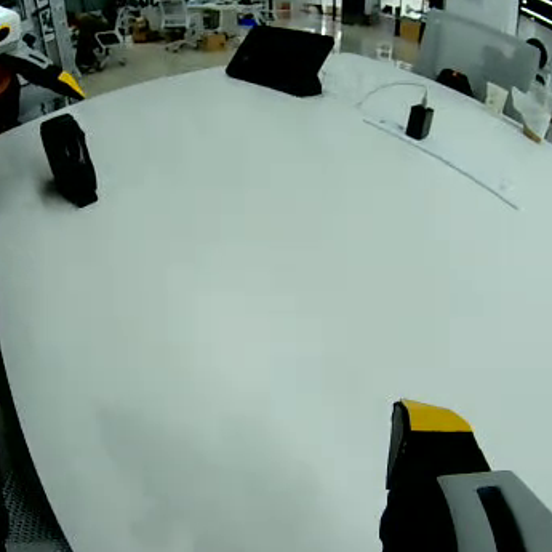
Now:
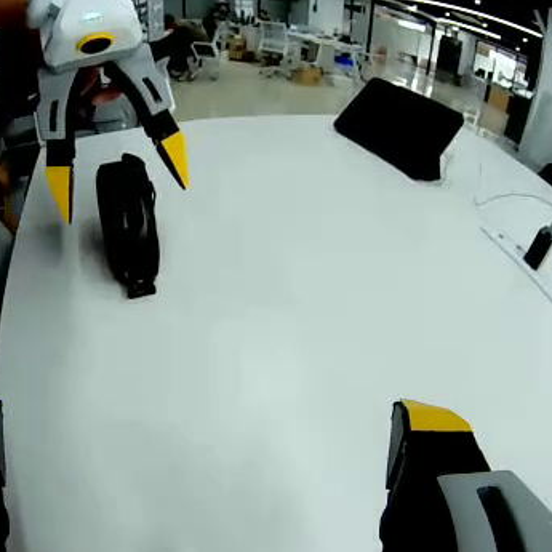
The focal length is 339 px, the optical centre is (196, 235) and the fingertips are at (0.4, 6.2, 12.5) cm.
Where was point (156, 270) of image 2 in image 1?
[95, 186]
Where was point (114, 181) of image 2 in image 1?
[53, 130]
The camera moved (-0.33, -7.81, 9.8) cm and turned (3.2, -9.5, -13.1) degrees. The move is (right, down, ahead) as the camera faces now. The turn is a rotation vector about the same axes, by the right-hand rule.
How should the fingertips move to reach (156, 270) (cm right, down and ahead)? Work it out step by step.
Match in image 1: (95, 186)
Lens distortion: small
With the camera's turn undone = (95, 186) rotated by (-3.2, 9.5, 13.1) degrees = (165, 192)
Parallax in y = 192 - 270 = -78 px
Pixels from centre = 192 - 235 = -43 px
Depth = (focal length * move down - pixels from centre * move ahead) / parallax = (339 * (-7.81) - (-43) * 9.8) / (-78) = (-2647.59 - (-421.4)) / (-78) = -2226.19 / (-78) = 28.5 cm
Right of the camera = (x - centre x) * depth / focal length = (156 - 196) * 28.5 / 339 = -3.4 cm
Down from the camera = (y - centre y) * depth / focal length = (270 - 235) * 28.5 / 339 = 2.9 cm
Offset = (right, down, depth) - fingertips = (-3.4, 2.9, 28.5) - (0.4, 6.2, 12.5) = (-3.8, -3.3, 16.0) cm
If I closed now, would that point be between the fingertips? no
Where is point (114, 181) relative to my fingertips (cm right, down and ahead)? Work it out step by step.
Match in image 1: (53, 130)
Lens distortion: too large to triangulate
Estimated depth ~ 27.7 cm
Right of the camera ~ -7.0 cm
Down from the camera ~ -4.6 cm
Offset = (right, down, depth) - fingertips = (-7.0, -4.6, 27.7) - (0.4, 6.2, 12.5) = (-7.4, -10.8, 15.2) cm
If I closed now, would that point be between the fingertips? no
